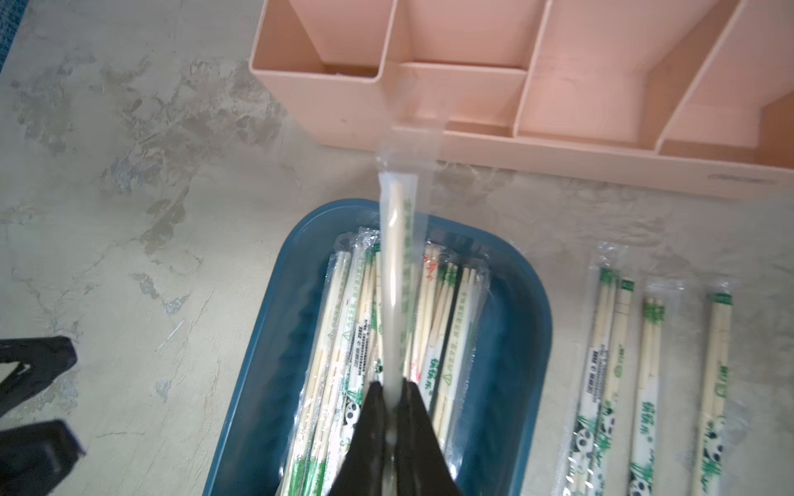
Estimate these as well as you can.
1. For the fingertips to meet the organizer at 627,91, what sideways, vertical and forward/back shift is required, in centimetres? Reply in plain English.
I'd say 16.1 cm to the right, 9.1 cm up and 15.6 cm forward.
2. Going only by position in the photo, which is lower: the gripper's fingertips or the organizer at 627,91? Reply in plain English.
In the photo, the gripper's fingertips appear lower than the organizer at 627,91.
